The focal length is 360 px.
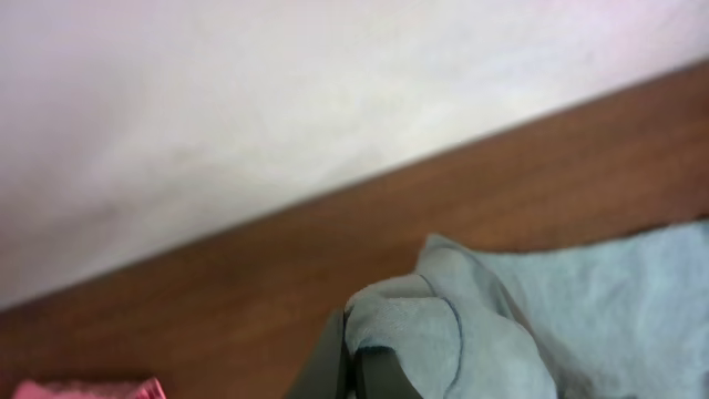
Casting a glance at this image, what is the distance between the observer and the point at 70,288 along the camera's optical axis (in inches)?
19.16

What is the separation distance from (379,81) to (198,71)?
0.160 meters

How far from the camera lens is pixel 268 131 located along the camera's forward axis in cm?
35.4

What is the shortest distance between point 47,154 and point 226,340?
0.885 feet

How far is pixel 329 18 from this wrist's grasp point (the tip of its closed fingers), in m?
0.241

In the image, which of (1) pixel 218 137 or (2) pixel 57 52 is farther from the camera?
(1) pixel 218 137

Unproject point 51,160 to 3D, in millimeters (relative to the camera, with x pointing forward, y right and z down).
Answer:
(297, -254, -34)

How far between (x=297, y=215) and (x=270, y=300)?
0.380ft

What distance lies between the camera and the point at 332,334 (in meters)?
0.077

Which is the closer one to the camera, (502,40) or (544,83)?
(502,40)

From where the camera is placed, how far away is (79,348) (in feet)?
1.480

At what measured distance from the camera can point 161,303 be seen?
463mm

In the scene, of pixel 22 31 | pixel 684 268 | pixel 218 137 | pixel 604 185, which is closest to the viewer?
pixel 22 31

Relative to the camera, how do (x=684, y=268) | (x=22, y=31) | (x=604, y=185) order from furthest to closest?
(x=604, y=185)
(x=684, y=268)
(x=22, y=31)

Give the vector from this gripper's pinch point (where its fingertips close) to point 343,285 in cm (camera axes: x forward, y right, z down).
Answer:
(34.8, -1.3, 7.1)

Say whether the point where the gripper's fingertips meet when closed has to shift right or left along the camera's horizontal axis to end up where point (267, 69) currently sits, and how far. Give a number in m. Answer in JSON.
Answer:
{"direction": "left", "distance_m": 0.070}

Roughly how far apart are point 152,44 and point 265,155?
0.162m

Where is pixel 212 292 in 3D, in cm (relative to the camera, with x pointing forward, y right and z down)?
(46.0, -18.4, 11.8)

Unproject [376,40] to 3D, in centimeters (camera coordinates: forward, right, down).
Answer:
(30.0, 1.7, -13.4)

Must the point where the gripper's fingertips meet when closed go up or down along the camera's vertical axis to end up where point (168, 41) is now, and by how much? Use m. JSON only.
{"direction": "up", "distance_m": 0.141}

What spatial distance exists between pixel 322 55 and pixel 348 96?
60mm

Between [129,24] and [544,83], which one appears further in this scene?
[544,83]

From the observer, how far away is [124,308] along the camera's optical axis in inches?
18.32

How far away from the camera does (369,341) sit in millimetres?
73

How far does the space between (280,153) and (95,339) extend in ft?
1.128

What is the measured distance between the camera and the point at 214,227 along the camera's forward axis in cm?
48.7

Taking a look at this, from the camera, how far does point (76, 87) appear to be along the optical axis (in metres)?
0.248
